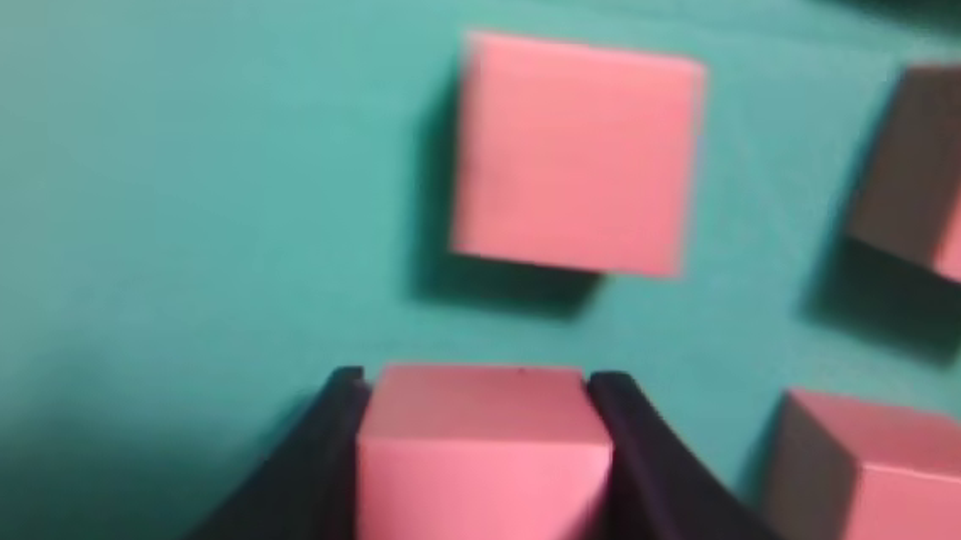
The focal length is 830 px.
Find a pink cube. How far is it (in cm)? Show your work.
Position in the image: (481, 490)
Edges: (355, 492), (604, 497)
Size in the image = √((604 − 355)² + (497 − 492)²) = 249 px
Real size ≈ 2.8 cm
Depth = focal length × real size ÷ size in the image = 830 × 2.8 ÷ 249 = 9.3 cm
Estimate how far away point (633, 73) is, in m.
0.115
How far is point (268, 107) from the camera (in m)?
0.147
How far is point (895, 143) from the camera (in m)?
0.143
